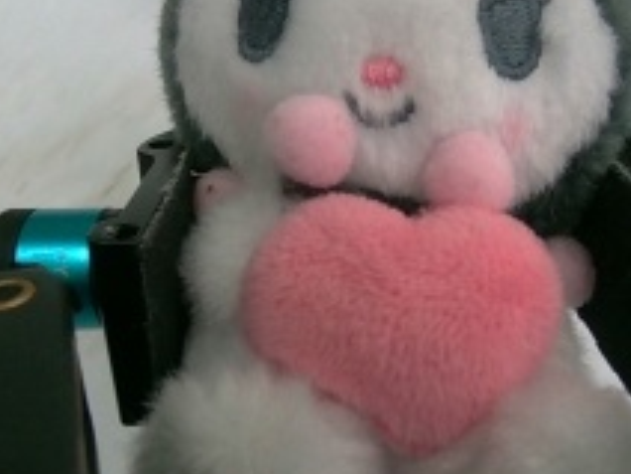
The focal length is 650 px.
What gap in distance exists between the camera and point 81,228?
3.45 inches

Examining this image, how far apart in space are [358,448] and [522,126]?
1.75 inches

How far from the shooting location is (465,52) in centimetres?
7.8

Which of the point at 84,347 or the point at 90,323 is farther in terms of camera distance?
the point at 84,347

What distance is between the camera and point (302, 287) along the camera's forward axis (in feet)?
0.240

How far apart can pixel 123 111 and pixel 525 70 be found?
0.166 metres

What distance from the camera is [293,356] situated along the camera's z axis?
0.241ft

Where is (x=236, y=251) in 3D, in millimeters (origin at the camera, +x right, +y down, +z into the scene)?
(-10, 2, 85)

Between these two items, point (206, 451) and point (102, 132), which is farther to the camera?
point (102, 132)

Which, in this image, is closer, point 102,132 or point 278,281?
point 278,281

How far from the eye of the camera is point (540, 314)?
0.073 metres

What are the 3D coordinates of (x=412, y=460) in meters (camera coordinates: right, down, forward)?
(0.011, 0.024, 0.071)

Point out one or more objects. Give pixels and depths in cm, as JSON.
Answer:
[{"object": "plush doll", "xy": [388, 281], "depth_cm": 7.1}]

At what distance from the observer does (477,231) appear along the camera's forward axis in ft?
0.244

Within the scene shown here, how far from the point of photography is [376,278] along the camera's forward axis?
72 mm

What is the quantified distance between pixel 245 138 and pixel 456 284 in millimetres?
35

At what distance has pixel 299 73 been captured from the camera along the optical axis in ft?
0.265
